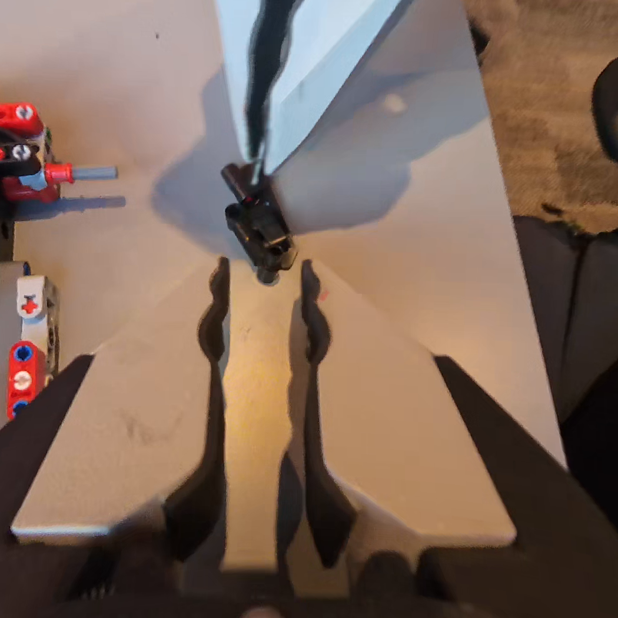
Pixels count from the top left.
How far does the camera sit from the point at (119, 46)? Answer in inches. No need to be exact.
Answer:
8
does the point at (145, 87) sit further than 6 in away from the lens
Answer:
yep
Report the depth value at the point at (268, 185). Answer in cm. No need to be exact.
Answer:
19
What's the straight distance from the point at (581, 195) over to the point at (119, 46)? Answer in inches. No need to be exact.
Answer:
45
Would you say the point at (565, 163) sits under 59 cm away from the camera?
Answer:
nope
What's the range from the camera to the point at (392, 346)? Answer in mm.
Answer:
99
